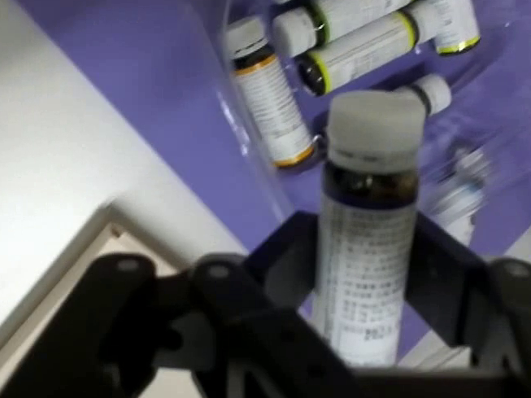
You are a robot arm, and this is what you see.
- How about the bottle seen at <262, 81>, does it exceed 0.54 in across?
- yes
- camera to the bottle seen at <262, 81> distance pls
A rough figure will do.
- The camera is 30 cm from the bottle seen at <262, 81>.
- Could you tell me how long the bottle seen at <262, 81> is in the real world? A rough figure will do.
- Roughly 8 cm.
